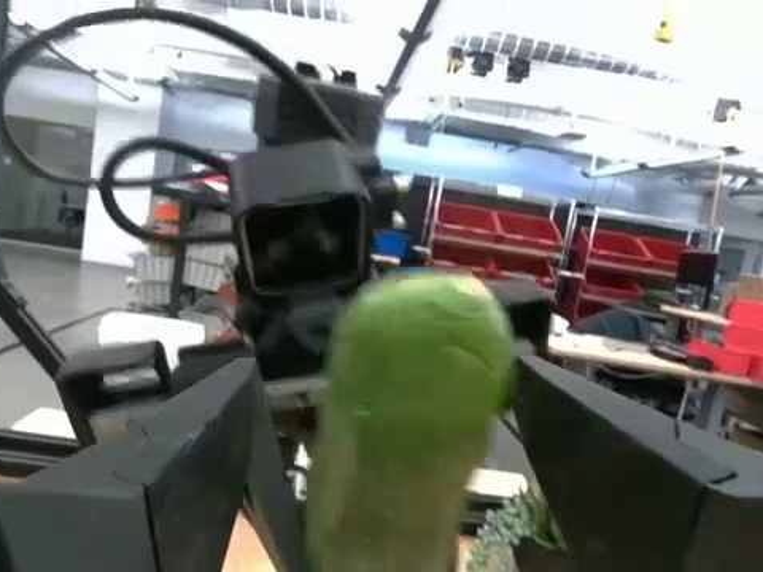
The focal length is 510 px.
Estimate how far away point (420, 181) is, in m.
4.369
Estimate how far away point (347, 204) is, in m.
0.180
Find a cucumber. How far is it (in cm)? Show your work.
Position in the image: (422, 348)
Endpoints: (321, 412), (488, 439)
Size in the image = √((488 − 321)² + (439 − 412)²) = 169 px
Real size ≈ 3.3 cm
Distance from the camera = focal length × real size ÷ size in the image = 510 × 3.3 ÷ 169 = 10.0 cm
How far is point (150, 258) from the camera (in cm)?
254.2
